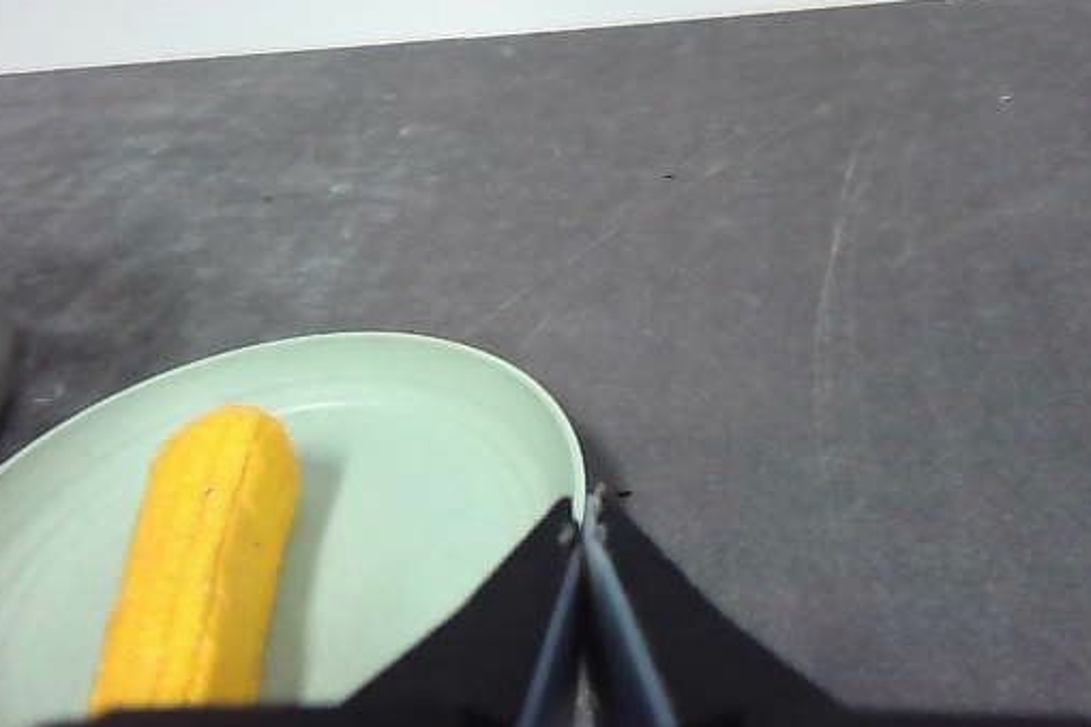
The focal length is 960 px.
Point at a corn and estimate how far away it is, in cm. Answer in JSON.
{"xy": [198, 584], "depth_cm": 24.7}
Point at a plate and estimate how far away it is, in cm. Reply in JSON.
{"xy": [436, 453], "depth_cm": 33.3}
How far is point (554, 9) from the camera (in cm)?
77.5
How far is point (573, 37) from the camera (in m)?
0.759
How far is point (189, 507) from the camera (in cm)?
27.1
